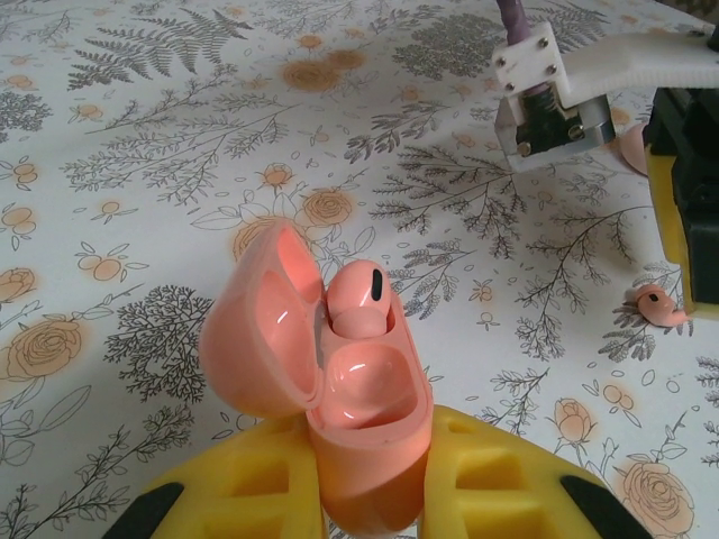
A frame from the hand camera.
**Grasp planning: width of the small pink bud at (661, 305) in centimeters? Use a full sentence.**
In reality, the small pink bud at (661, 305) is 1.5 centimeters wide.

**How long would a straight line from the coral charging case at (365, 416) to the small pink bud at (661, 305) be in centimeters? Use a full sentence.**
Going straight from the coral charging case at (365, 416) to the small pink bud at (661, 305) covers 20.4 centimeters.

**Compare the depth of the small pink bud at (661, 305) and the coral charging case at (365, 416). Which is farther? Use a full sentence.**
Depth comparison of the small pink bud at (661, 305) and the coral charging case at (365, 416): the farther is the small pink bud.

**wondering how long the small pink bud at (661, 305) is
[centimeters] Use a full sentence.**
The length of the small pink bud at (661, 305) is about 2.6 centimeters.

